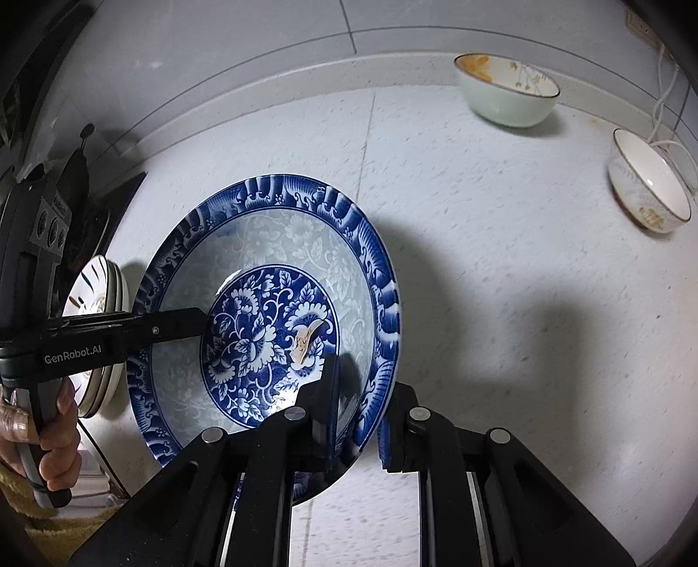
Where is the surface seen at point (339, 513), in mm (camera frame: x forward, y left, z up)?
(123, 9, -137)

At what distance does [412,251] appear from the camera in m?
0.18

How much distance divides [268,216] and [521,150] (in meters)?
0.23

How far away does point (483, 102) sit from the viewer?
18.3 cm

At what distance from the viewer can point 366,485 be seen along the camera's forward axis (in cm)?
12.8

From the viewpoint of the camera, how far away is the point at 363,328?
11.2 cm

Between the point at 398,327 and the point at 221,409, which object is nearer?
the point at 398,327

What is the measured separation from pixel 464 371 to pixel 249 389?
0.397 feet

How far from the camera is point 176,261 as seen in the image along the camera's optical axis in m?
0.14

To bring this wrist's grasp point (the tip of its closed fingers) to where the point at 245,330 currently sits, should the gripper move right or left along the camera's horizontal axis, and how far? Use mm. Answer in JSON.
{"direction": "left", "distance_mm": 62}

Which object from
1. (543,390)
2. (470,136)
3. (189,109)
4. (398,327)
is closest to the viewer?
(398,327)

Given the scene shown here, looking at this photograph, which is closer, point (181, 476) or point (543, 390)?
point (181, 476)

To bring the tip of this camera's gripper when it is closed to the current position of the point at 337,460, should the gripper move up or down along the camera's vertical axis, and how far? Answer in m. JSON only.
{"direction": "down", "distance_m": 0.022}

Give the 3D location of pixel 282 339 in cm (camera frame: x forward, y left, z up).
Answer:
(13.5, 3.7, -2.5)

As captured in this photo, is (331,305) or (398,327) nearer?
(398,327)

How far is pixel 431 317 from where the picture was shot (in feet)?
0.52

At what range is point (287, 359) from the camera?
0.430 feet

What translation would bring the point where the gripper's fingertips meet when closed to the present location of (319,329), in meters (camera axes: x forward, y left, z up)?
(0.002, 0.018, 0.017)

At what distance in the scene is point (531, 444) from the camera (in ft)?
0.37

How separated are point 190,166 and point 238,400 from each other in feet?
1.10

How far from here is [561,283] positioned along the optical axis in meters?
0.14

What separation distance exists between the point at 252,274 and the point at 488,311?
143mm

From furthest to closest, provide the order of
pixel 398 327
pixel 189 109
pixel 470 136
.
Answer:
pixel 189 109 → pixel 470 136 → pixel 398 327

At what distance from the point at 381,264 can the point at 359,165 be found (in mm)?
157

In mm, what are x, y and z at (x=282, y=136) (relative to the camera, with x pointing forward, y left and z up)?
(265, 83, 176)

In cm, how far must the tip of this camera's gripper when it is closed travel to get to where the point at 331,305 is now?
3.1

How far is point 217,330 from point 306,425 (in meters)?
0.10
